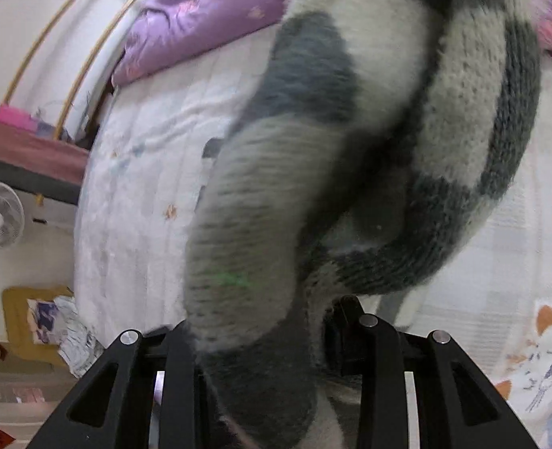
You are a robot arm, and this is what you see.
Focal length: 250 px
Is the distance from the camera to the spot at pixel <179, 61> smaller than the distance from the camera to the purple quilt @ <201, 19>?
No
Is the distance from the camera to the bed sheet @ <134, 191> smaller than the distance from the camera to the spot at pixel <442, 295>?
No
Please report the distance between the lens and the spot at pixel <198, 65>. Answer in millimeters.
Roughly 541 millimeters
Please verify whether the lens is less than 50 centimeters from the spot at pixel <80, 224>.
No
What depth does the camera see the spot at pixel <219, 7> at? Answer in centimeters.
Roughly 43.4 centimeters
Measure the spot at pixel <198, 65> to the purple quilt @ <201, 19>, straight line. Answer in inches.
Roughly 5.4 inches
